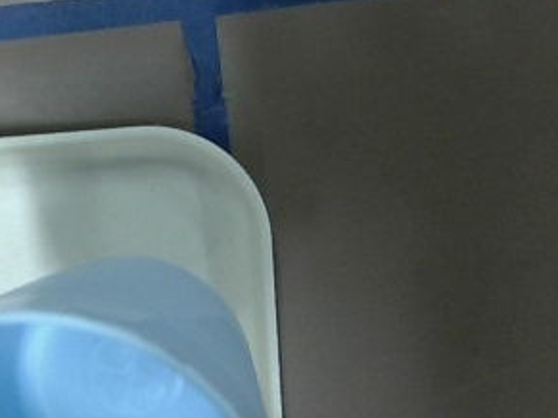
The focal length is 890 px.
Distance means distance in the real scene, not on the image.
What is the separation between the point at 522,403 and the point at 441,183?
7.4 cm

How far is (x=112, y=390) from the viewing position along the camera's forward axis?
23.1 cm

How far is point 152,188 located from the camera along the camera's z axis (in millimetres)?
256

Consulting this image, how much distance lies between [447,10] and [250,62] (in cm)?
5.9

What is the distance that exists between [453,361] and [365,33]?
10.3 cm

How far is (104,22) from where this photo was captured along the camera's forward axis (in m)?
0.248

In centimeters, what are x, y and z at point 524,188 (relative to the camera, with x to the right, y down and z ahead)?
(7.3, -0.6, 27.2)

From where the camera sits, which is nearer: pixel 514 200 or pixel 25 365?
pixel 25 365

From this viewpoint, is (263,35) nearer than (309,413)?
Yes

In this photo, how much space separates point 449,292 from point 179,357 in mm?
145

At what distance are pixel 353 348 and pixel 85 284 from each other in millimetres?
102

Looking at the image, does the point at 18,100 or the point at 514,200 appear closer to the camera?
the point at 18,100

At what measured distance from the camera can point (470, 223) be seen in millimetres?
272

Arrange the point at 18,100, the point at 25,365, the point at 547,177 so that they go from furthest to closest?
1. the point at 547,177
2. the point at 18,100
3. the point at 25,365

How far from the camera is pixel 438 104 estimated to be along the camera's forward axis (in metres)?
0.264

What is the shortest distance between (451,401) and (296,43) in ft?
0.393

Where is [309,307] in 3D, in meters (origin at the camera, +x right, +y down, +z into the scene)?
(0.009, 0.030, 0.271)

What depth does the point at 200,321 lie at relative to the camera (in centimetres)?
19.6

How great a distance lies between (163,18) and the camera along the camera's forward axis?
9.86 inches

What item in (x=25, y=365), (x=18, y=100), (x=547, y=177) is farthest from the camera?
(x=547, y=177)

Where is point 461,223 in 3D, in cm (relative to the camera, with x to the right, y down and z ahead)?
(5.4, 0.4, 27.1)

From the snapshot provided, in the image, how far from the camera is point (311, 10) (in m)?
0.255

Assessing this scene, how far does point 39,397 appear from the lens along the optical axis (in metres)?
0.225
